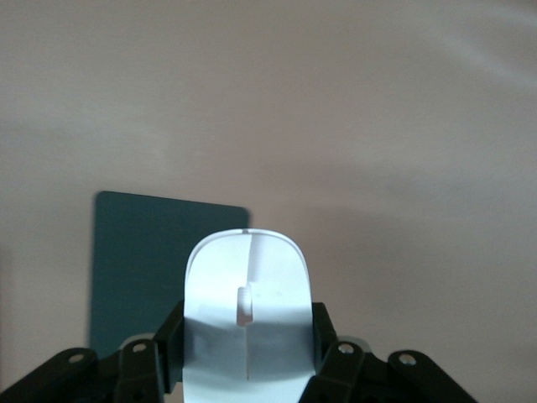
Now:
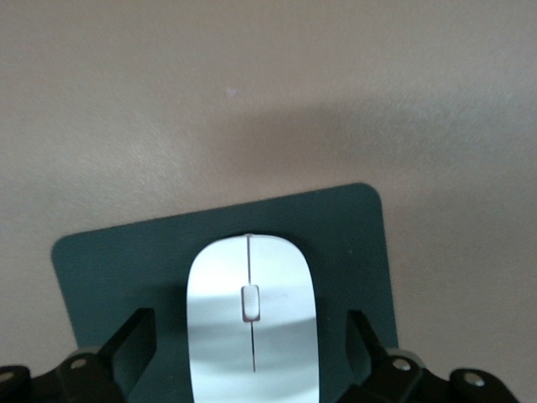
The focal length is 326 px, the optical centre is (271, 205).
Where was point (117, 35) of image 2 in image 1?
[155, 113]
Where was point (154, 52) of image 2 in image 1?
[169, 125]
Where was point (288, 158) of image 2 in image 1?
[214, 188]
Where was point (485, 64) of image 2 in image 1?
[310, 174]
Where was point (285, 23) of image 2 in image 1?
[229, 131]
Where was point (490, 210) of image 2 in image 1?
[298, 238]
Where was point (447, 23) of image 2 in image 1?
[298, 152]
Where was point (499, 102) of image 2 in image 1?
[313, 192]
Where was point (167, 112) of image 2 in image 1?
[167, 152]
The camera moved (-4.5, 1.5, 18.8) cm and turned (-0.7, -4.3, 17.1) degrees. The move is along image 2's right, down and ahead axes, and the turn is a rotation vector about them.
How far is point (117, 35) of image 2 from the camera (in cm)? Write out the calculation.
Same point in image 1: (155, 113)
Lens distortion: small
With the camera's turn undone = (155, 113) rotated by (0.7, 4.3, -17.1) degrees = (160, 145)
Disparity in y = 145 − 35 = 110 px
Pixels from centre = 145 − 205 = -60 px
Depth = (focal length × move down − pixels from centre × move ahead) / disparity = (326 × 1.5 − (-60) × 18.8) / 110 = (489 − (-1128)) / 110 = 1617 / 110 = 14.7 cm
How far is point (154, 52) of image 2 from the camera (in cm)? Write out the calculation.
Same point in image 1: (169, 125)
Lens distortion: small
With the camera's turn undone = (169, 125) rotated by (0.7, 4.3, -17.1) degrees = (176, 152)
Disparity in y = 152 − 52 = 100 px
Pixels from centre = 152 − 205 = -53 px
Depth = (focal length × move down − pixels from centre × move ahead) / disparity = (326 × 1.5 − (-53) × 18.8) / 100 = (489 − (-996.4)) / 100 = 1485.4 / 100 = 14.9 cm
